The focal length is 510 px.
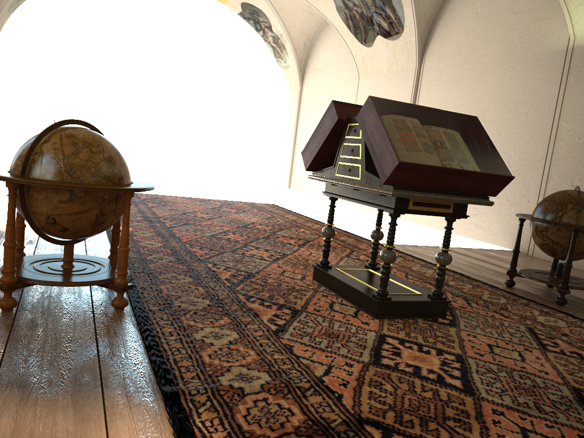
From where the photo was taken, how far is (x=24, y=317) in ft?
11.8

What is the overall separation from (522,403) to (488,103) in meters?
9.69

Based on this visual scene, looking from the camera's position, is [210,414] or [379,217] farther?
[379,217]

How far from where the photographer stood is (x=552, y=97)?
995cm

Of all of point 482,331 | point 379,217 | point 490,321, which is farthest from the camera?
point 379,217

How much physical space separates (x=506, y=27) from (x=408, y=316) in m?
9.10

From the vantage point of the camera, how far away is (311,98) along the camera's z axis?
2003 cm

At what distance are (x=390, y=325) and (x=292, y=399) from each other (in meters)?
1.78

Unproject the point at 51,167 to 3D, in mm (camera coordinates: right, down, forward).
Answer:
(-1732, -445, 3644)

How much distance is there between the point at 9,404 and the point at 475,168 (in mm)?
3764

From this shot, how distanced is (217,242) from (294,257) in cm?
120

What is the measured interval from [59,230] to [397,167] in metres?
2.66

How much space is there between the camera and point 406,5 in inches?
517

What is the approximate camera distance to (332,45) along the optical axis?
1867 cm

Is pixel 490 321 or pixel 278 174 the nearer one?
pixel 490 321

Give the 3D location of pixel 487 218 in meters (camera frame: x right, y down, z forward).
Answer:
(4.37, -0.25, 11.32)

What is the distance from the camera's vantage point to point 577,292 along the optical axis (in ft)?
22.9

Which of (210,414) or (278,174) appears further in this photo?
(278,174)

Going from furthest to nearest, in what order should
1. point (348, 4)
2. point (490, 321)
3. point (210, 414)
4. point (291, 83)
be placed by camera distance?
1. point (291, 83)
2. point (348, 4)
3. point (490, 321)
4. point (210, 414)

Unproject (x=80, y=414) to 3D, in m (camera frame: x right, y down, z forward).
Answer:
(-1.03, 0.90, 2.46)

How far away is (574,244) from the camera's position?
5965 millimetres

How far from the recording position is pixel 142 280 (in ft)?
15.8

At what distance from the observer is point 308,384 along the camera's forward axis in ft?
9.95
